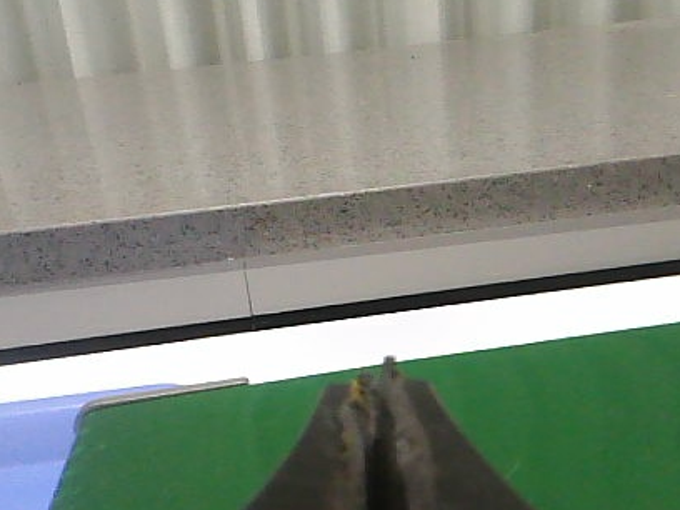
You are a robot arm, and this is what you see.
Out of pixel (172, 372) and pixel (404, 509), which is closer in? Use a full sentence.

Comparing pixel (172, 372) with pixel (404, 509), the nearer to the camera is pixel (404, 509).

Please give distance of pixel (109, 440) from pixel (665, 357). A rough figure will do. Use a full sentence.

The estimated distance from pixel (665, 357) to pixel (109, 440) is 0.25 metres.

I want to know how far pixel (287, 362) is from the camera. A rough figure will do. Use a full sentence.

In camera coordinates, pixel (287, 362) has a depth of 0.53 metres.

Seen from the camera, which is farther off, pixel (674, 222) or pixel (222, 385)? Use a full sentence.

Of pixel (674, 222) and pixel (222, 385), the more remote from the camera is pixel (674, 222).

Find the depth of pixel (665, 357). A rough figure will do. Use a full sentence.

By my estimate, pixel (665, 357) is 0.38 metres from the camera.

